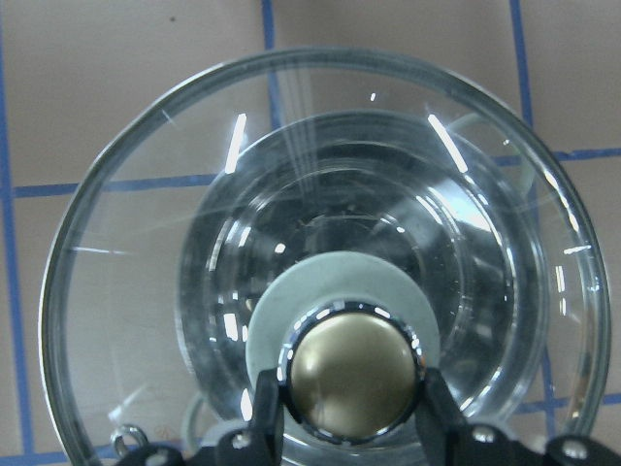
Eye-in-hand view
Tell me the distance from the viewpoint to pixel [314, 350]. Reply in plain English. Along the camera's viewing axis, pixel [314, 350] is 14 centimetres out.
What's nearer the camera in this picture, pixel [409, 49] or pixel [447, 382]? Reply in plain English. In this photo, of pixel [409, 49] and pixel [447, 382], the one closer to the camera is pixel [447, 382].
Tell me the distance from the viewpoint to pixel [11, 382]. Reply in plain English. The distance between the camera and pixel [11, 382] comes out to 39 centimetres.
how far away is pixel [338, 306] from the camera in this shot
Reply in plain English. The camera sees pixel [338, 306] at a depth of 15 centimetres.
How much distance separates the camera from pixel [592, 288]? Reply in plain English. The range from the camera to pixel [592, 288] is 21 centimetres.
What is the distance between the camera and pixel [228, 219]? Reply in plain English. The camera sees pixel [228, 219] at a depth of 22 centimetres.
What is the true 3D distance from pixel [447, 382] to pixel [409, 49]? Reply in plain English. The distance separating pixel [447, 382] and pixel [409, 49] is roughly 31 centimetres.
